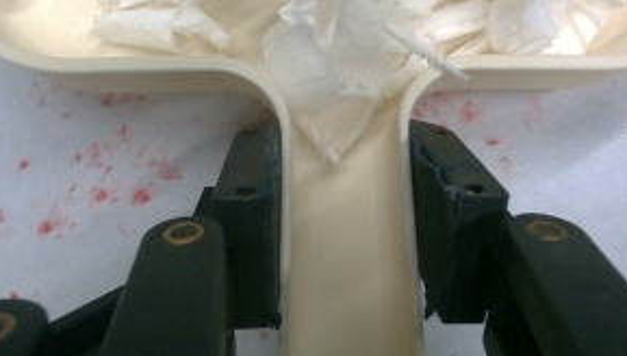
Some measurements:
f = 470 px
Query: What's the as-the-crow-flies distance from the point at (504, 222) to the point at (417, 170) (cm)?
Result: 1.9 centimeters
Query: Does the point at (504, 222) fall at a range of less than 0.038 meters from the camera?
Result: no
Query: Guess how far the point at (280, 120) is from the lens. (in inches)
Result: 3.4 inches
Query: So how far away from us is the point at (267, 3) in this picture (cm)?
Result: 9.9 centimeters
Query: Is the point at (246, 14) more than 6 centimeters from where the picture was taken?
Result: yes
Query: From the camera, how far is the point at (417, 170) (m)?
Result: 0.084 meters
